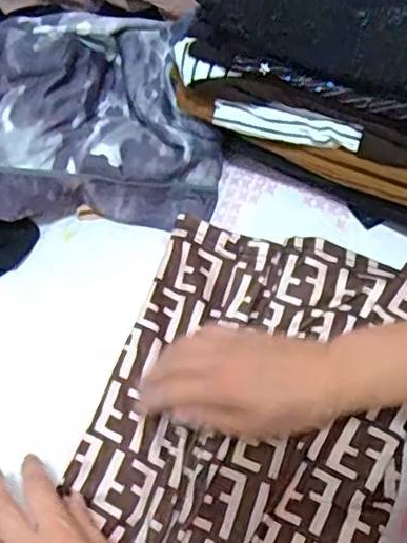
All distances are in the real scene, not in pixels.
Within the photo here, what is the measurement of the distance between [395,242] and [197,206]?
184mm

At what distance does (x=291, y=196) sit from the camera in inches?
22.99

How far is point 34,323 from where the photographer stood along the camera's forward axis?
55.8cm

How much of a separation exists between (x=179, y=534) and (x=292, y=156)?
315mm

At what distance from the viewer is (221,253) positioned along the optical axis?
1.813ft

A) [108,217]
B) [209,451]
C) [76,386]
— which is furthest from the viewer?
[108,217]

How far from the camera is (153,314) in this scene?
523mm

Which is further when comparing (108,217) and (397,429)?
(108,217)

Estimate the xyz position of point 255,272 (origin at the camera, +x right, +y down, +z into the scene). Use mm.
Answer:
(44, 0, 537)

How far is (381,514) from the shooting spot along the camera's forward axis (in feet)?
1.433

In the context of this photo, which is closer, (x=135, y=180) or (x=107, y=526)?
(x=107, y=526)

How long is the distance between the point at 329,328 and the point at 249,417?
0.403 feet

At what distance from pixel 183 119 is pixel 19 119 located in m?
0.150

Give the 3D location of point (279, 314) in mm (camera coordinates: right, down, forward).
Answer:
(63, 35, 521)

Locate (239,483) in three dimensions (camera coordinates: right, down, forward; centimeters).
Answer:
(2.6, 15.6, 46.8)

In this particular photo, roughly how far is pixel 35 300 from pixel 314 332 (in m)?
0.253

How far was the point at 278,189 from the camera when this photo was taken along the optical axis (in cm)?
58.6

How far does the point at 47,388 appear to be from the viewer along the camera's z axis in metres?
0.527

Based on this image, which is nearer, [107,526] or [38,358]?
[107,526]

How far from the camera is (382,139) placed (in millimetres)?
498

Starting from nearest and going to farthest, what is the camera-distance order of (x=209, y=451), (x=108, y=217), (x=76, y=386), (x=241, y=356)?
(x=241, y=356) → (x=209, y=451) → (x=76, y=386) → (x=108, y=217)

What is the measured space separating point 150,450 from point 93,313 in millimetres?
141

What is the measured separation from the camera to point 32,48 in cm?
55.7
